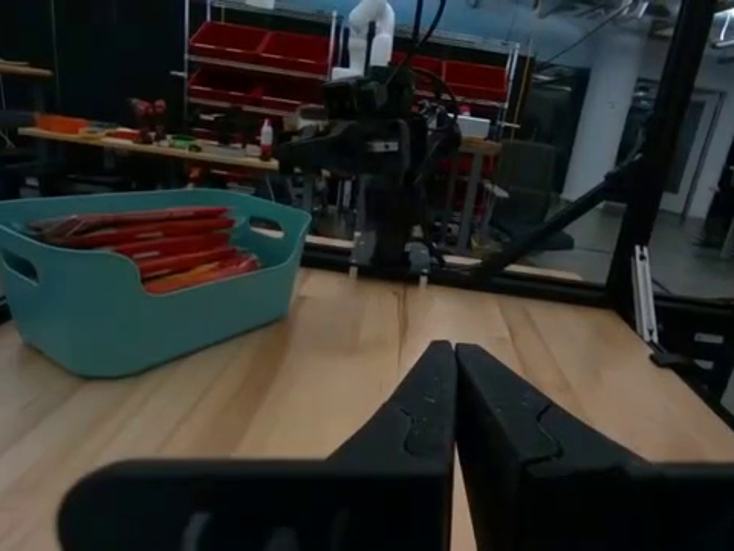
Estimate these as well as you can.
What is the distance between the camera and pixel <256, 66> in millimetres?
3570 mm
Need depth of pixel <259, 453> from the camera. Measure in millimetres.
362 mm
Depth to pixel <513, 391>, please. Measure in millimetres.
77 mm
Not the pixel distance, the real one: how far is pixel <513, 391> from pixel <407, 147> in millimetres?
503 mm
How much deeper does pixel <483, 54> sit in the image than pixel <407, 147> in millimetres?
3187 mm
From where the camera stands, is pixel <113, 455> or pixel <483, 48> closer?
Pixel <113, 455>
